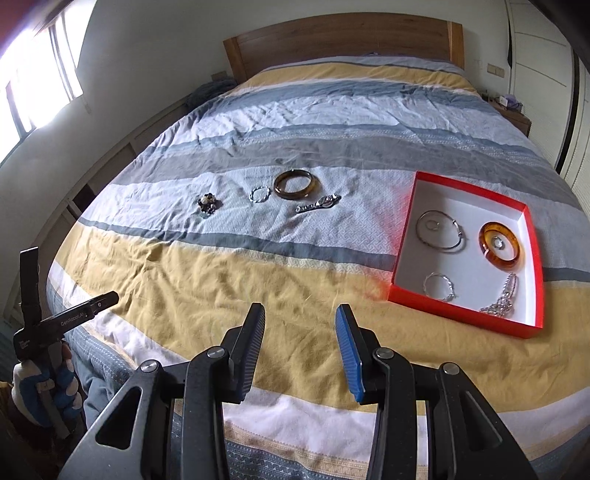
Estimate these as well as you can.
<question>From this vantage point, how far off is the spot at (257,105) in meters?</question>
<answer>0.857 meters.</answer>
<question>Say which is more distant from the camera: the spot at (177,95) or the spot at (389,269).</question>
<answer>The spot at (177,95).</answer>
<question>What's the camera depth reading for the spot at (226,74) in meters?</question>
<answer>1.508 meters.</answer>
